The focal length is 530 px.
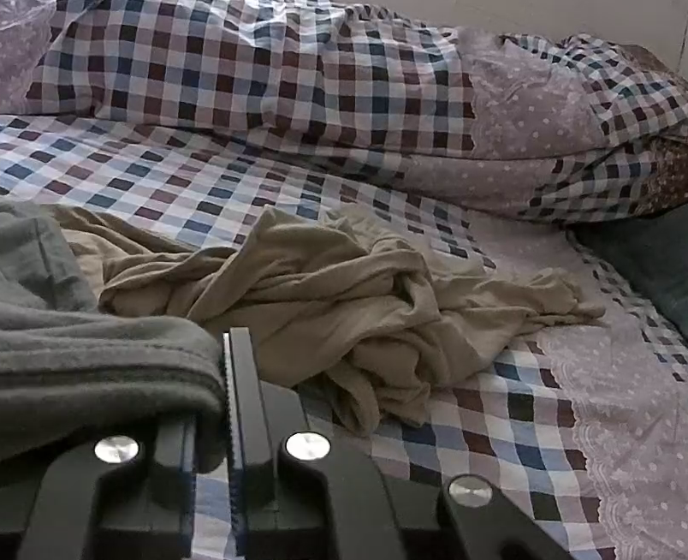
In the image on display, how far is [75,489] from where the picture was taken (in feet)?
0.216

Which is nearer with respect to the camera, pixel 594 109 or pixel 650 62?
pixel 594 109

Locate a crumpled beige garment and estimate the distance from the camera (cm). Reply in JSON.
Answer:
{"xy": [347, 300], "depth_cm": 33.4}

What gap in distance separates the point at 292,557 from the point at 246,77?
28.08 inches

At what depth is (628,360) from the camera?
549mm

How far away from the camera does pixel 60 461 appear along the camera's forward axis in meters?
0.072

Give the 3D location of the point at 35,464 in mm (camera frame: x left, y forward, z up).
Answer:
(55, 82, -37)

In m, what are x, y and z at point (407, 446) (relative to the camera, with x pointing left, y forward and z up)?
(-0.045, 0.332, -0.108)

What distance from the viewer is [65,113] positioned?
0.640 meters

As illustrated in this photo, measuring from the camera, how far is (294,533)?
7.2 cm

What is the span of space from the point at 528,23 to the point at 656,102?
49.7 centimetres

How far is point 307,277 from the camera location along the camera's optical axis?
0.327 meters

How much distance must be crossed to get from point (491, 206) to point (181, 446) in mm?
810

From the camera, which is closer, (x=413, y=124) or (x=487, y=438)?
(x=487, y=438)

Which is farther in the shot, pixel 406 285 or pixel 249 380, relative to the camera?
pixel 406 285

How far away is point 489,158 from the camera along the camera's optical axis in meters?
0.785

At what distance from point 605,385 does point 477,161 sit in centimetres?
42.1

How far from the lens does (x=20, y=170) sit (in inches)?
18.22
